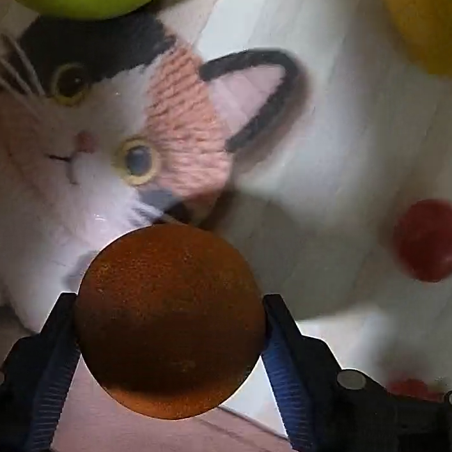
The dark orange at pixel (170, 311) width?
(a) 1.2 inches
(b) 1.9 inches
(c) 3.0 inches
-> b
